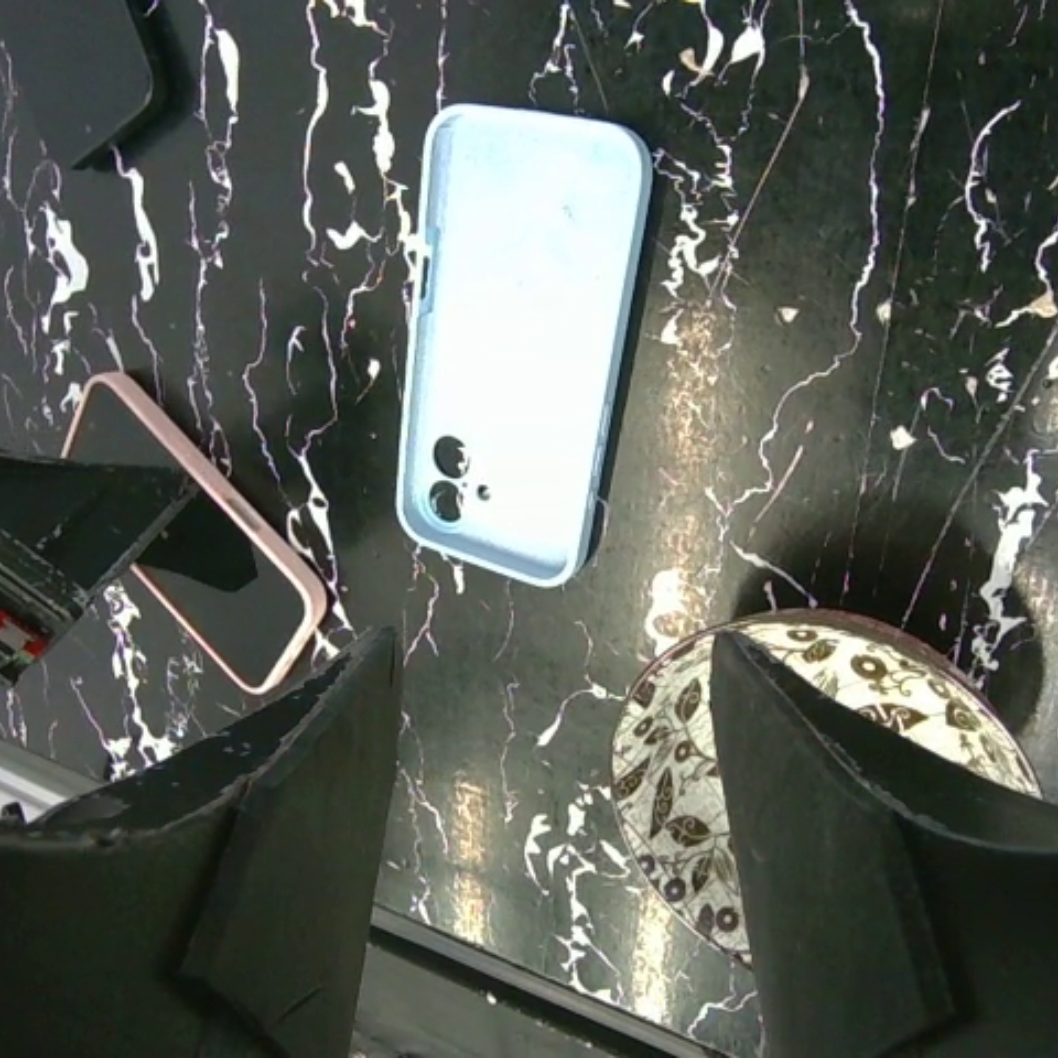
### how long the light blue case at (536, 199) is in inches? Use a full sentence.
The longest side of the light blue case at (536, 199) is approximately 6.0 inches.

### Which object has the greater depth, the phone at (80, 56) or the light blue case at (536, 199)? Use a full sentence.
Between the phone at (80, 56) and the light blue case at (536, 199), the more distant from the lens is the phone.

